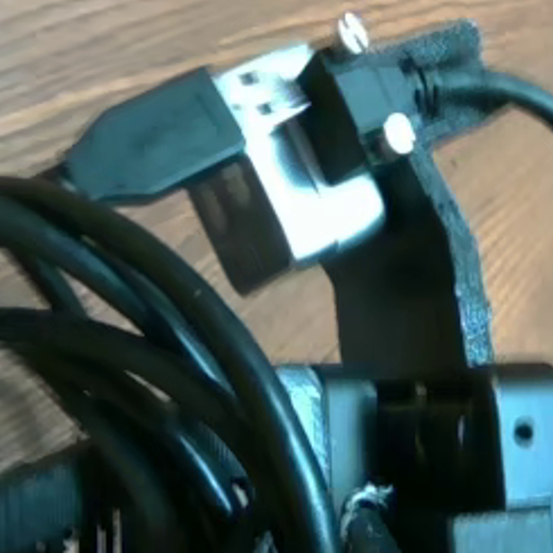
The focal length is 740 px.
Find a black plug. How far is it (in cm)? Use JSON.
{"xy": [168, 136], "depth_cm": 12.8}
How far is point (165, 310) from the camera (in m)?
0.103
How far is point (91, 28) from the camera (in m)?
0.299
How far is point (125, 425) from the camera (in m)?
0.110
